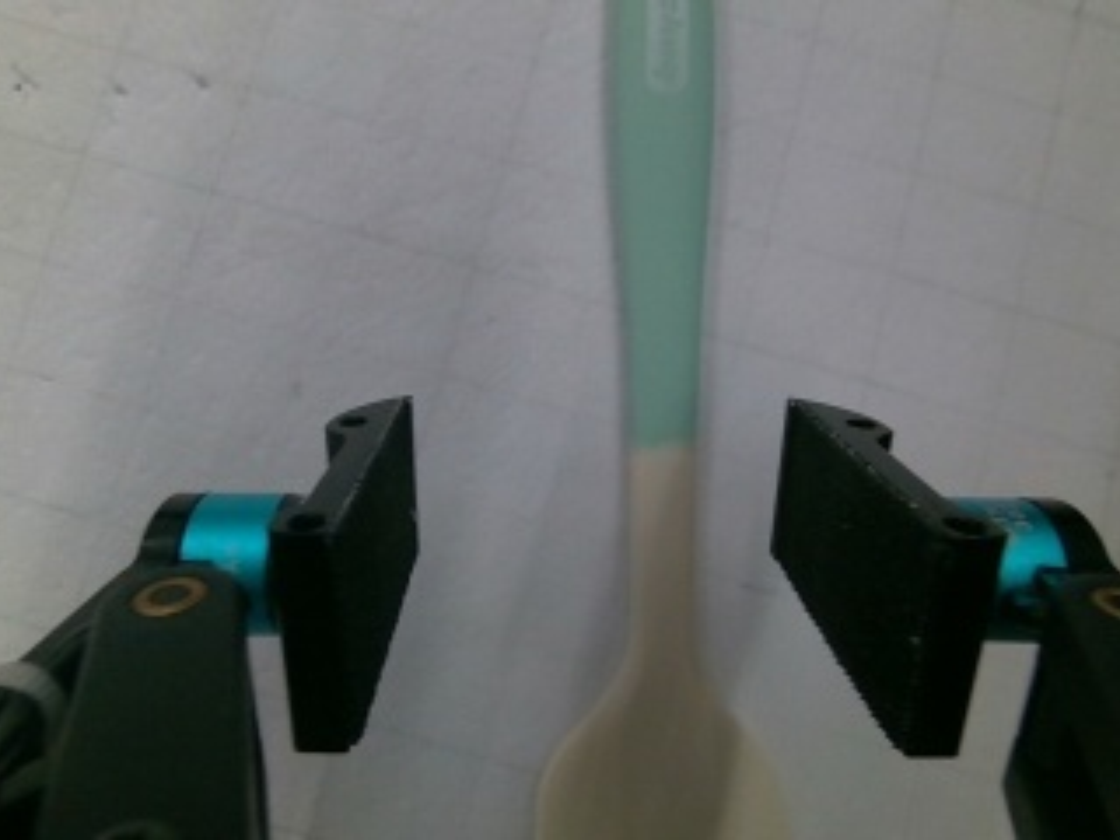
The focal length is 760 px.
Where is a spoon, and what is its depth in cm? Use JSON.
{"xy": [663, 771], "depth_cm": 12.8}
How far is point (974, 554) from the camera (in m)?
0.065
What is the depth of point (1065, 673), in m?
0.062
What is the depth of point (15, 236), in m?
0.131
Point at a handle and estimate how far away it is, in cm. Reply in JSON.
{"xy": [663, 127], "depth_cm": 13.7}
